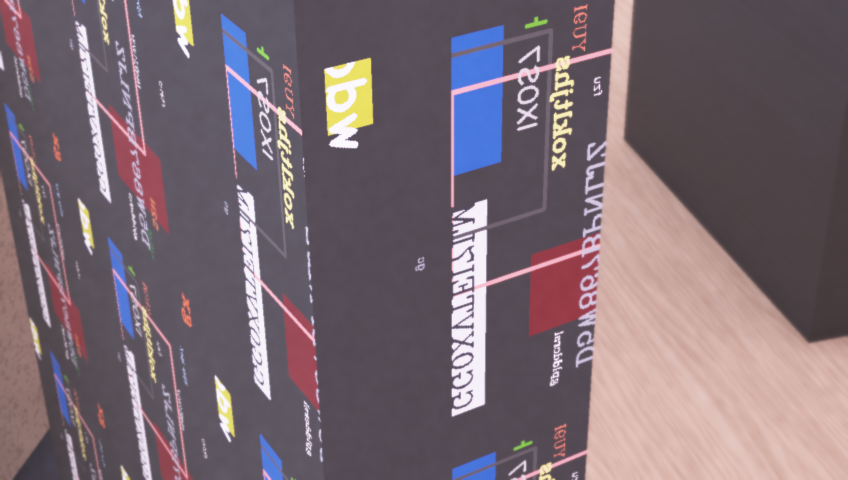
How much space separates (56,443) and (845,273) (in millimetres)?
1815

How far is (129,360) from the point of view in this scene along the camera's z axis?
1.045 ft

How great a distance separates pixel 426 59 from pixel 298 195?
0.086 feet

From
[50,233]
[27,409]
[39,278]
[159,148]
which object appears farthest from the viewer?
[27,409]

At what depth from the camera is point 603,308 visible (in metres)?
2.239

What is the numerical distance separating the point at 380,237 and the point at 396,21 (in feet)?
0.109

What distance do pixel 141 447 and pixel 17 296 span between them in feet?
0.496

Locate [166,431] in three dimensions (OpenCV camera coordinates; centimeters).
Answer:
(-5.6, 4.2, 30.6)

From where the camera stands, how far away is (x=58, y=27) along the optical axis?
29.1cm

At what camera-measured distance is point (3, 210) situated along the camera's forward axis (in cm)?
44.9

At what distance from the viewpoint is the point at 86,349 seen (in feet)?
1.172

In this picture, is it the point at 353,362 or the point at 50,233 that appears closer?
the point at 353,362

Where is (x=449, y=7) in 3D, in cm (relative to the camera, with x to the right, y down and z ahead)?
(0.4, -3.2, 19.4)

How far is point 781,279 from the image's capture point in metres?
2.196

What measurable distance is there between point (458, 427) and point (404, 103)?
0.062 metres

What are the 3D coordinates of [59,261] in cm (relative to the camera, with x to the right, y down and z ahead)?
(-9.2, 0.5, 35.6)

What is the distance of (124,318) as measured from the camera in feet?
1.022

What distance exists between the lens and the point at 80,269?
0.337 meters

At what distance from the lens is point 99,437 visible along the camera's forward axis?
374 mm

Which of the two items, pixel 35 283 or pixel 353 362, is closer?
pixel 353 362

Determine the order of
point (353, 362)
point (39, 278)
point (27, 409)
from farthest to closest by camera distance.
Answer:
point (27, 409) → point (39, 278) → point (353, 362)

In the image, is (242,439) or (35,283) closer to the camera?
(242,439)

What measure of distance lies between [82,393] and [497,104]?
0.209 metres
